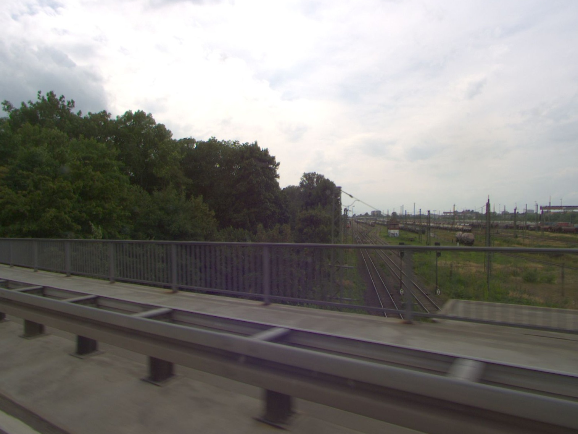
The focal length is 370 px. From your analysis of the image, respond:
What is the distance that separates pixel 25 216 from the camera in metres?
24.3

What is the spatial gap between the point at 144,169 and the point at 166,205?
21.8 metres

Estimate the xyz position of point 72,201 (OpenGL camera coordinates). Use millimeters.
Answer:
(-14993, 1043, -26298)

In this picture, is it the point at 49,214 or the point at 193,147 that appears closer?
the point at 49,214

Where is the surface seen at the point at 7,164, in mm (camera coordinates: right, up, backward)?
(-20073, 3591, -27225)

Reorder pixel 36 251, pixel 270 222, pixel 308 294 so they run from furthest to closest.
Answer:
pixel 270 222 > pixel 308 294 > pixel 36 251

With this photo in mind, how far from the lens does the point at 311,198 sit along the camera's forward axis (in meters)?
71.9

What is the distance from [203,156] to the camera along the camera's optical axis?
6642 cm

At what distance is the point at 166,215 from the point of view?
35442 millimetres

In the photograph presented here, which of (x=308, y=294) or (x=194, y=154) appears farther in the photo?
(x=194, y=154)

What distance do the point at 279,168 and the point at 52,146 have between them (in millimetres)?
35733

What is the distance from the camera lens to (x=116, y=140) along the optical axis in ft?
182

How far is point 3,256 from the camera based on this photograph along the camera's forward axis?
14099mm

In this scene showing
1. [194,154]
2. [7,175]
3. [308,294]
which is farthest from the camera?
[194,154]

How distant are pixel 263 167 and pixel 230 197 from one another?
23.4 ft

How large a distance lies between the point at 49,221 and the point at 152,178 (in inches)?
1288

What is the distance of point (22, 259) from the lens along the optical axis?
41.7ft

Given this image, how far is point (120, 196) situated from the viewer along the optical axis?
30436mm

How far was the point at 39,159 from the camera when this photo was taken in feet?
94.7

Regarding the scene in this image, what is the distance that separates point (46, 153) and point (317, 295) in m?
24.3

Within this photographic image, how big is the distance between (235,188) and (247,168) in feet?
15.7

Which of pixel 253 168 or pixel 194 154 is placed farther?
pixel 194 154

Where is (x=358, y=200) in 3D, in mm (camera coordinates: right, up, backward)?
(3144, 702, -16834)
